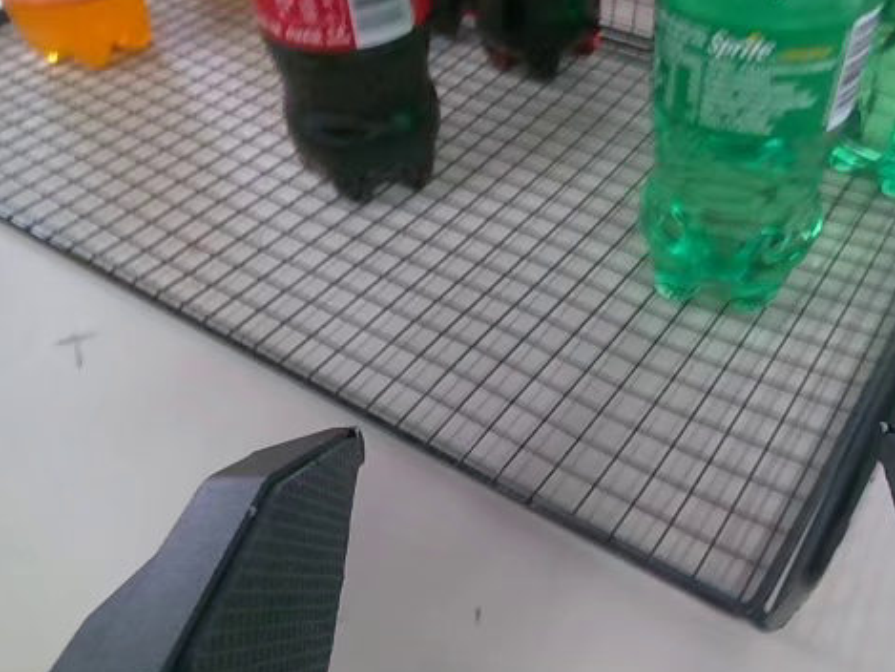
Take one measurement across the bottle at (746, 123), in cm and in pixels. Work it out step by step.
True size ≈ 5.3 cm
Endpoints: (654, 116), (837, 130)
Size in the image = √((837 − 654)² + (130 − 116)²) = 184 px
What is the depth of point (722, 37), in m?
0.20
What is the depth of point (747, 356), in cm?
25.4
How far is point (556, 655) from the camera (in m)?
0.19
